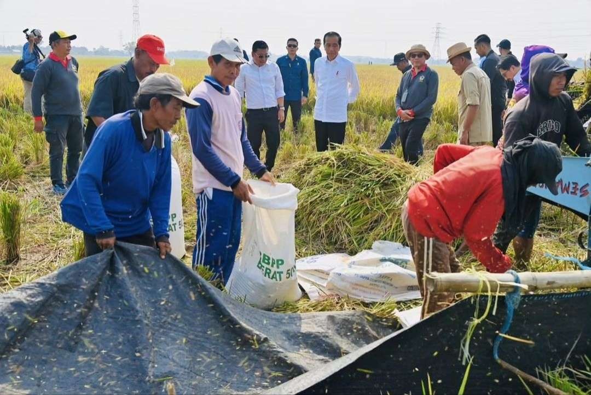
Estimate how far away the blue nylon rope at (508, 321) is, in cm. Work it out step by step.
Edge pixels: (516, 272), (498, 360)
True span ≈ 26.9 cm
Span in pixels = √((516 − 498)² + (360 − 272)²) = 90 px
Focal length ≈ 540 px
Depth = focal length × true span ÷ span in pixels = 540 × 26.9 ÷ 90 = 161.4 cm
